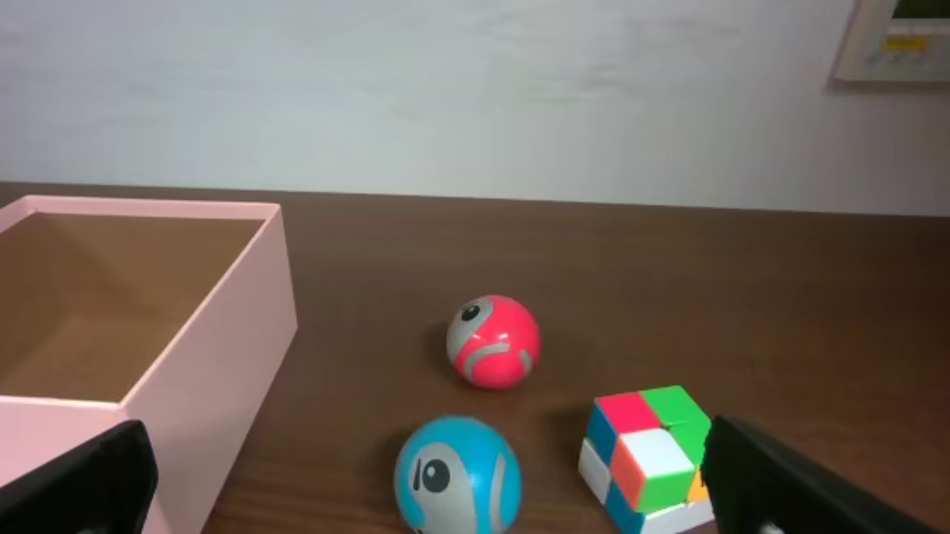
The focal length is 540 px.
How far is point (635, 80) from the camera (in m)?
0.558
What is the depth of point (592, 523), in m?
0.270
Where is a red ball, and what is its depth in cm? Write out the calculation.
Pixel: (494, 341)
Edges: (447, 342), (539, 342)
Size in pixels = 539 − 447 = 92 px
Physical size ≈ 5.7 cm
Distance from the camera = focal length × physical size / size in pixels = 540 × 5.7 / 92 = 33.5 cm
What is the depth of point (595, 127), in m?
0.586
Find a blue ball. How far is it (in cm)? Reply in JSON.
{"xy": [455, 479], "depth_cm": 23.2}
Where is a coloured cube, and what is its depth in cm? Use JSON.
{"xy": [649, 458], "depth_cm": 24.4}
